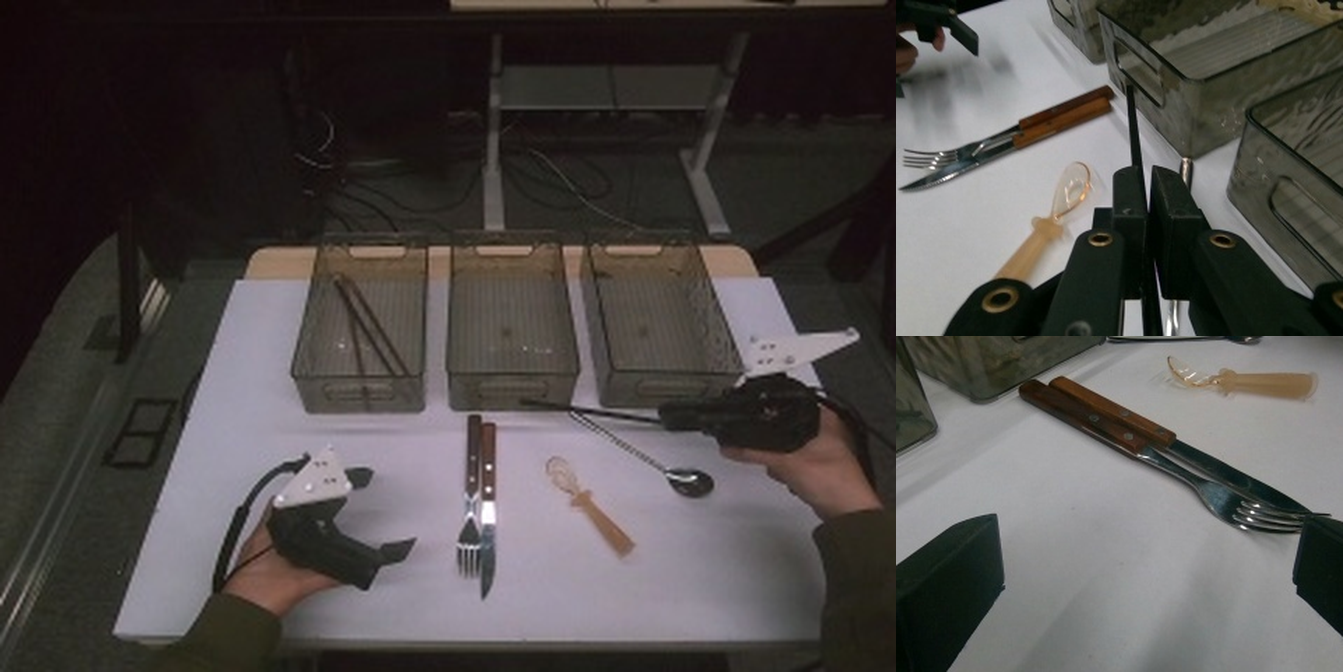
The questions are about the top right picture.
Measured from the camera, the point at (1051,84) is 34.5 cm away.
Measured from the camera, the point at (931,59) is 42.6 cm away.
Measured from the camera, the point at (1342,50) is 23.9 cm away.
Measured from the camera, the point at (993,124) is 31.3 cm away.
Measured from the camera, the point at (1166,27) is 33.1 cm away.
Measured from the camera, the point at (1120,249) is 6.5 cm away.
